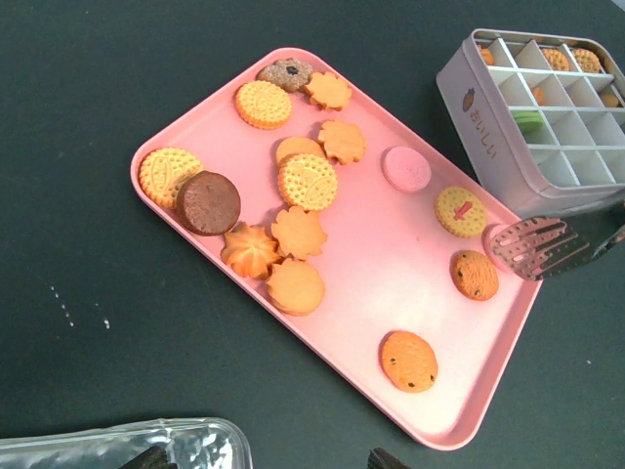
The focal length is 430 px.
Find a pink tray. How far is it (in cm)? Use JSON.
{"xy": [390, 248], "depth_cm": 33.8}
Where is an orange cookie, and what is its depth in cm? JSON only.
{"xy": [406, 354], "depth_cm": 29.8}
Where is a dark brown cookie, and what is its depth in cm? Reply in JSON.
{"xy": [208, 202], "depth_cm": 28.7}
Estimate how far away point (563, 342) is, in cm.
34.6
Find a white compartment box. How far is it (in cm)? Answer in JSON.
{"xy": [536, 188], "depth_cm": 34.9}
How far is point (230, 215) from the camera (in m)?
0.294
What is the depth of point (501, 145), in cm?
37.4
